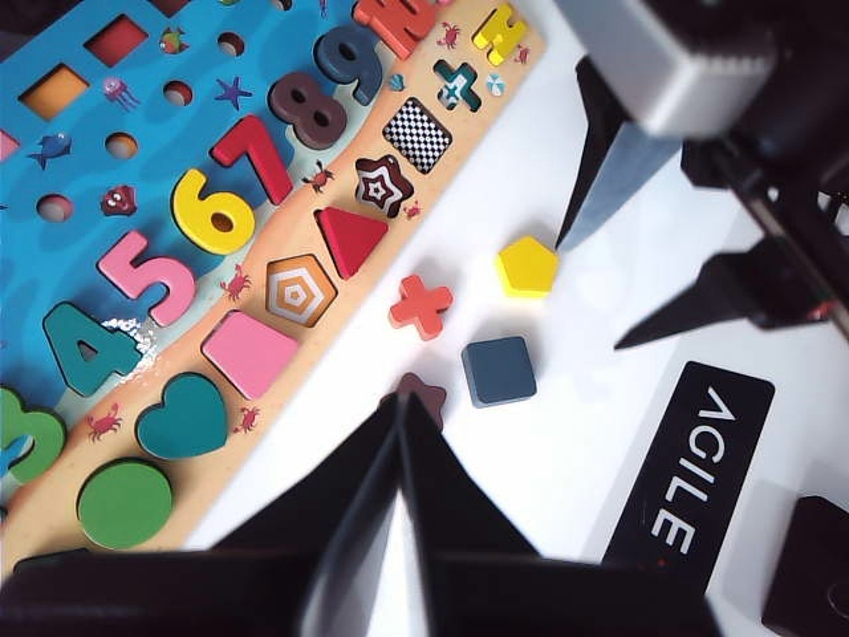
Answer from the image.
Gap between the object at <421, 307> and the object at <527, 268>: 33 millimetres
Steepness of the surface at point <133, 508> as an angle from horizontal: 17°
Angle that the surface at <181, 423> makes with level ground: 17°
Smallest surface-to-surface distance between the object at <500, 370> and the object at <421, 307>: 18 millimetres
